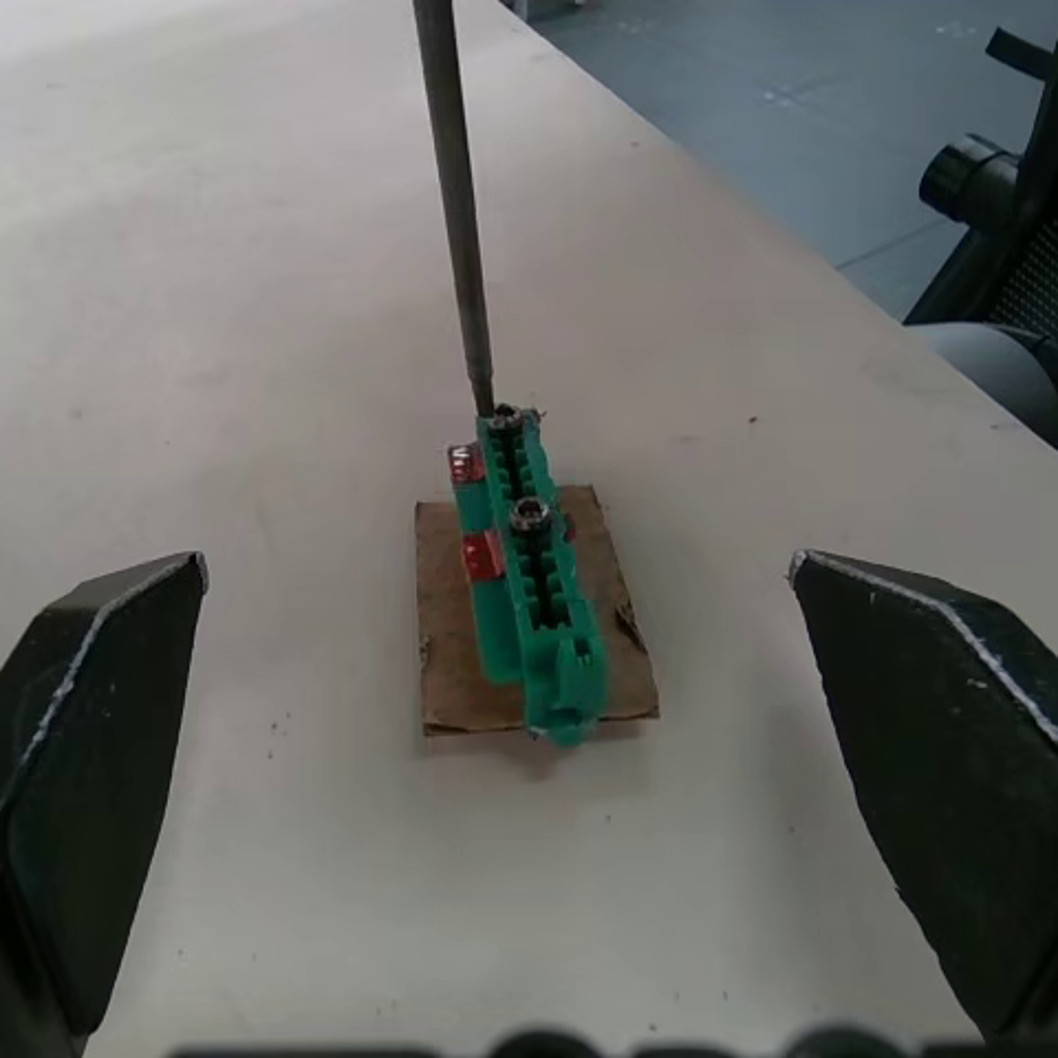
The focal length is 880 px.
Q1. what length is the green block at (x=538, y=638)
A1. About 40 mm.

